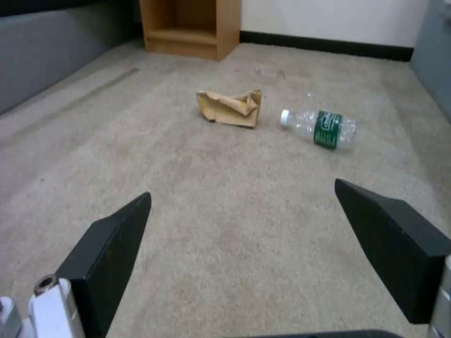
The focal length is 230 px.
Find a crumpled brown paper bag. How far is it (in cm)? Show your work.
Position in the image: (230, 108)
Edge pixels: (199, 108), (260, 108)
Size in the image = 260 − 199 = 61 px
Physical size ≈ 16.9 cm
Distance from the camera = focal length × physical size / size in the image = 230 × 16.9 / 61 = 63.7 cm
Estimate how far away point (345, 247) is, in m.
0.367
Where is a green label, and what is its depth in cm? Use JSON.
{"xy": [322, 128], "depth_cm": 54.3}
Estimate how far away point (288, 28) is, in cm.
118.3
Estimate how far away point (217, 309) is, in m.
0.299
